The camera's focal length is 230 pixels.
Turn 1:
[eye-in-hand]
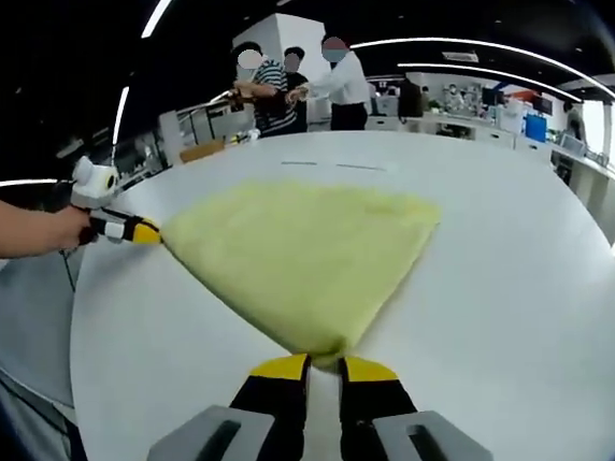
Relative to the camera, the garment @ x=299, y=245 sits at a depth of 21 cm.
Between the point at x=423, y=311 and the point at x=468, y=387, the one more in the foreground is the point at x=468, y=387.
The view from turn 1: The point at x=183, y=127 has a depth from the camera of 420 cm.
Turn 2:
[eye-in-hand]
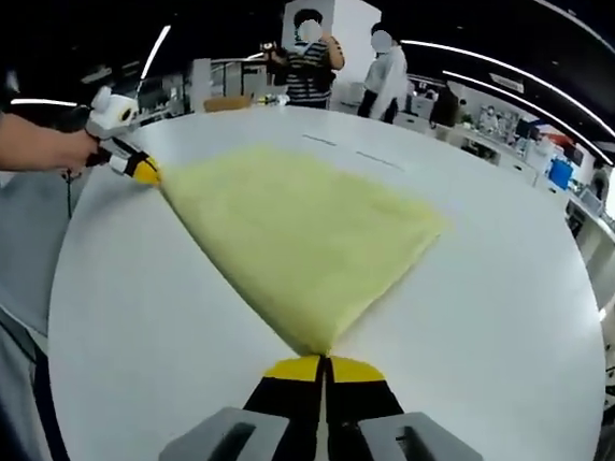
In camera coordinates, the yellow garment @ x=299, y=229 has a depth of 20 cm.
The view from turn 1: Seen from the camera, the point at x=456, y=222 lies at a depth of 21 cm.
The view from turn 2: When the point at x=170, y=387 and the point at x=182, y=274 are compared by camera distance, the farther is the point at x=182, y=274.
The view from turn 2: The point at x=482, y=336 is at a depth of 11 cm.
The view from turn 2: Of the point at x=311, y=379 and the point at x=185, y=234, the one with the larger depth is the point at x=185, y=234.
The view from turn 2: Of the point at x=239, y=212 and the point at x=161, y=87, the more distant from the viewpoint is the point at x=161, y=87.
